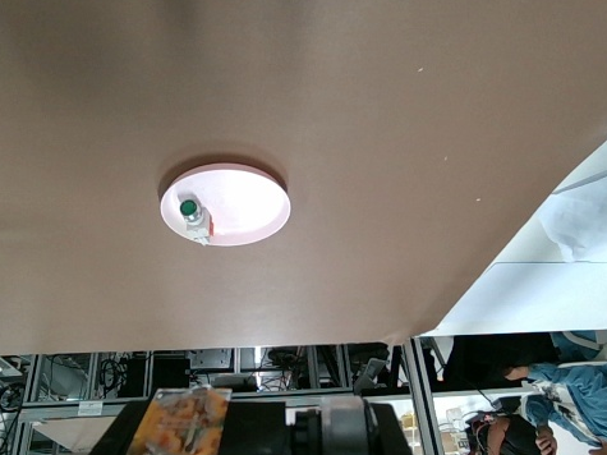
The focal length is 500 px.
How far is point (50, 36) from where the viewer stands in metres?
0.47

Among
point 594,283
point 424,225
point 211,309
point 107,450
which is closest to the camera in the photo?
point 107,450

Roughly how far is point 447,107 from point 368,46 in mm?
139

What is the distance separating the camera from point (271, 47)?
509 mm

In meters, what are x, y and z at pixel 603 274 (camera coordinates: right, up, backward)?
(0.639, -0.100, -1.060)

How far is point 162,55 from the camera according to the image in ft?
1.65

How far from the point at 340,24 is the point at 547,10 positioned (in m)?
0.21

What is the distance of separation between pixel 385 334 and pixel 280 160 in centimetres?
70.0

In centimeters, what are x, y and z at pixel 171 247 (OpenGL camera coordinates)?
(-21.4, -3.3, -79.8)

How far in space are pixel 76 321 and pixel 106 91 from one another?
63.3 cm

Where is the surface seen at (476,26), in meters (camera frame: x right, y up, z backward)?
(0.173, 0.202, -0.510)

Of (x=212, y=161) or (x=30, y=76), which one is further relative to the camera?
(x=212, y=161)

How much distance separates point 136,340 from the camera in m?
1.11

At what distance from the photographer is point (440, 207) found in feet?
2.55

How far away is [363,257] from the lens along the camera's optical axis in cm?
88.3

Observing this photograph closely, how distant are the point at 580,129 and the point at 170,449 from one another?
0.69 m

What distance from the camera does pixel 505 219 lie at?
2.690 ft

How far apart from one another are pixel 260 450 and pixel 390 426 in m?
0.04

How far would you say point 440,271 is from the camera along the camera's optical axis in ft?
3.15

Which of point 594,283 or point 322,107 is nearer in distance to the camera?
point 322,107

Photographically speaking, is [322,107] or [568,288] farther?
[568,288]

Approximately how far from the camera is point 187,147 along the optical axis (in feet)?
2.01

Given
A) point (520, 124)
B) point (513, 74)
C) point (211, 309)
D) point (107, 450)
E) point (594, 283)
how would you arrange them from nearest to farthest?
point (107, 450), point (513, 74), point (520, 124), point (211, 309), point (594, 283)
